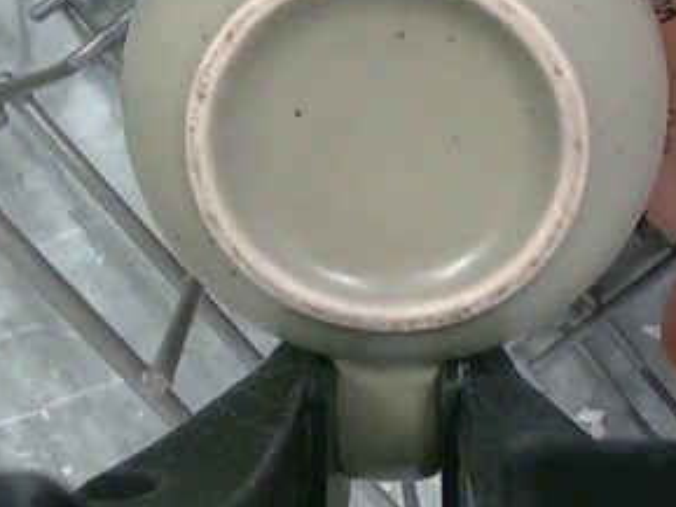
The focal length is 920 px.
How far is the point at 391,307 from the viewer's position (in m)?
0.096

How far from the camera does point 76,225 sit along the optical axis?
0.826 ft

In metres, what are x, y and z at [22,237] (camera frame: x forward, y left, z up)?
(0.158, 0.052, 0.003)

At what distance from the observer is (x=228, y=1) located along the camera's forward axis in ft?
0.301

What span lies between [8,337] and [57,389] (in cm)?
1.9

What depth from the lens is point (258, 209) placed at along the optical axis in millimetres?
95

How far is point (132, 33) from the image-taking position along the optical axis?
10.5 centimetres

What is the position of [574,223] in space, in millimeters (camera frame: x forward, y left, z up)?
(95, -25, 3)

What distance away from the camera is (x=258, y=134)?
3.63 inches

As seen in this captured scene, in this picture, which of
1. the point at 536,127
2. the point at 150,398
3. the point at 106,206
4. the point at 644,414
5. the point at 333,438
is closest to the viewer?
the point at 536,127

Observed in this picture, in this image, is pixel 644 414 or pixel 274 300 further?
pixel 644 414

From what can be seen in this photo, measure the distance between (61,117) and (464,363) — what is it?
16.8 cm

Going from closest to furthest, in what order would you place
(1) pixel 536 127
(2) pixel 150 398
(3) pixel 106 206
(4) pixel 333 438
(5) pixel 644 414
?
(1) pixel 536 127 < (4) pixel 333 438 < (2) pixel 150 398 < (3) pixel 106 206 < (5) pixel 644 414

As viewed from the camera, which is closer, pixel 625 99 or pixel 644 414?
pixel 625 99

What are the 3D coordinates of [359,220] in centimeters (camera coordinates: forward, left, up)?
(9.5, -0.2, 0.3)

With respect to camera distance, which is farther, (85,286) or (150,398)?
(85,286)

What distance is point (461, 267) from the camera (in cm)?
9.5

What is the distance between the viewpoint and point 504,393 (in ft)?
0.321

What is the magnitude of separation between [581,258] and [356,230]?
0.083ft

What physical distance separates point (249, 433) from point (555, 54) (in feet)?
0.151

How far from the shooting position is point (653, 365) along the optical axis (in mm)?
265

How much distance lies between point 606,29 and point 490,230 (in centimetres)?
2.4
